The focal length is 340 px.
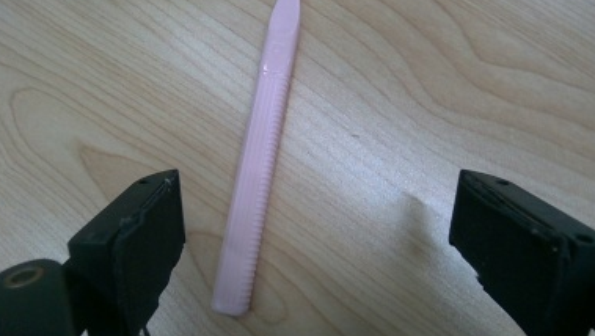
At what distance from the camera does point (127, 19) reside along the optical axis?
0.145 meters

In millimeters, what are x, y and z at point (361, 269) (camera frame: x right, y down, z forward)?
(22, 35, 119)

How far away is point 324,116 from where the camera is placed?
131 millimetres

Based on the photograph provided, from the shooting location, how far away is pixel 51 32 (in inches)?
5.75

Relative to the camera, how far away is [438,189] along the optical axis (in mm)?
123

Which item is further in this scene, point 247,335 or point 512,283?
point 247,335

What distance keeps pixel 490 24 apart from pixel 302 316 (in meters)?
0.132

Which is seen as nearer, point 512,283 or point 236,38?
point 512,283

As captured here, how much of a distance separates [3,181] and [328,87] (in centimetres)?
13.5

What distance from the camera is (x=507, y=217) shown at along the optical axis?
0.073 meters

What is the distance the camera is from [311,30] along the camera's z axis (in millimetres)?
140

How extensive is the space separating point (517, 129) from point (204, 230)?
0.120 m

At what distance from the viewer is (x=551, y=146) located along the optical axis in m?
0.124

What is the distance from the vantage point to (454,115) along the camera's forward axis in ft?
0.422

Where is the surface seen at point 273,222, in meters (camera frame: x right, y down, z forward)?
(-0.009, 0.020, 0.124)

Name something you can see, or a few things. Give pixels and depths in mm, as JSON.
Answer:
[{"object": "pink toothbrush", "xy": [264, 146], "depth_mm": 124}]

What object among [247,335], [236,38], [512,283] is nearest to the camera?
[512,283]

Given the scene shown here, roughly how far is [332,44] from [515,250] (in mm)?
99
